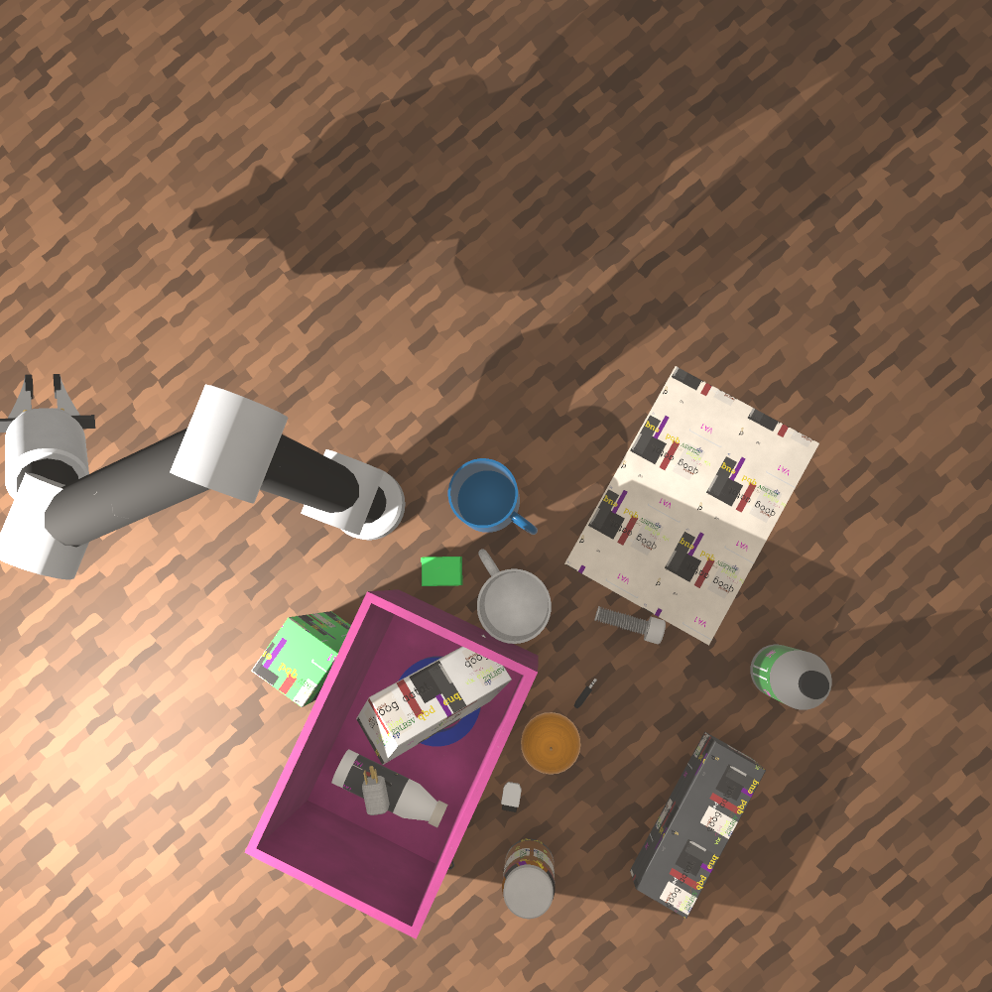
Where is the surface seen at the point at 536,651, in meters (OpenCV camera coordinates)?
(0.052, 0.199, 1.204)

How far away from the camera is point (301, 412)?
1247 millimetres

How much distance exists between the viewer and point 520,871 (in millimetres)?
1065

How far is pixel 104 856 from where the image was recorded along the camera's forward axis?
120.7 cm

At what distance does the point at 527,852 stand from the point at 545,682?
20.6 centimetres

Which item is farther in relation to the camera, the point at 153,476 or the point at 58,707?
the point at 58,707

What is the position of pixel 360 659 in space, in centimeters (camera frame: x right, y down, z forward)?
(-15.9, 19.2, 110.3)

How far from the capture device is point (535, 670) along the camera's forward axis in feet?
3.262

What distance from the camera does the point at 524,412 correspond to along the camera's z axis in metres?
1.233

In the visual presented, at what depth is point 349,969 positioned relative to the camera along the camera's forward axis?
117.9cm

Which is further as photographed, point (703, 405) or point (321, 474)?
point (703, 405)

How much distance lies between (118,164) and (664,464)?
85.0cm

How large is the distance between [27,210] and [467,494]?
727mm

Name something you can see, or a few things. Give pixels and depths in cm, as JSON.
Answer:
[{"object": "plug", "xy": [511, 797], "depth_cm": 118.0}, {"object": "mug", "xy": [486, 497], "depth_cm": 122.1}]

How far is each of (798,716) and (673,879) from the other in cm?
25.7

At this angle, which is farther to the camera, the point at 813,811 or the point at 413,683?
the point at 813,811

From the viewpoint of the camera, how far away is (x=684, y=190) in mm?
1249

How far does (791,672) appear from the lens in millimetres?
1052
